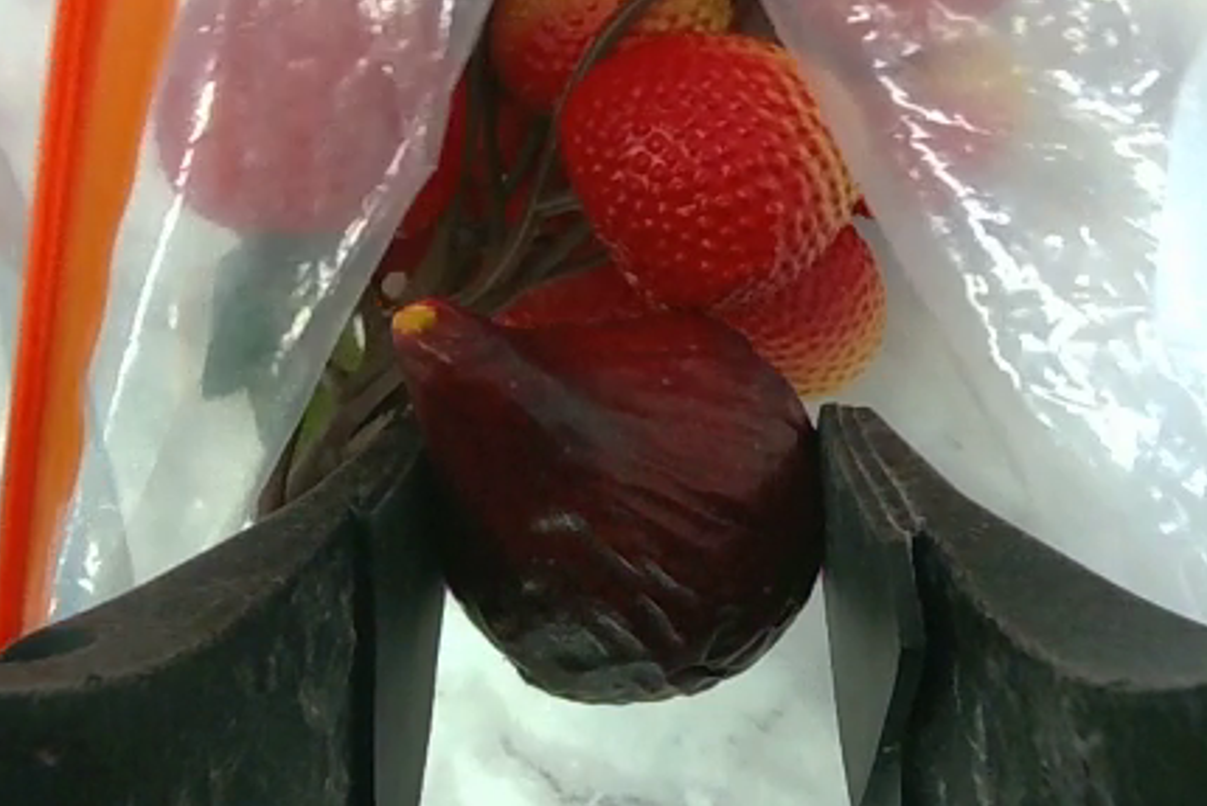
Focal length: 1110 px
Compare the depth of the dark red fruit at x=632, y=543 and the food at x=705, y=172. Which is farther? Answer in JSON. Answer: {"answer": "food"}
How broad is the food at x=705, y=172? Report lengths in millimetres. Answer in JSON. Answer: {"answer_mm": 38}
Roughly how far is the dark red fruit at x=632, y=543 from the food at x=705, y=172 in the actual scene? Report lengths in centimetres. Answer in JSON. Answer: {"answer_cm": 5.9}
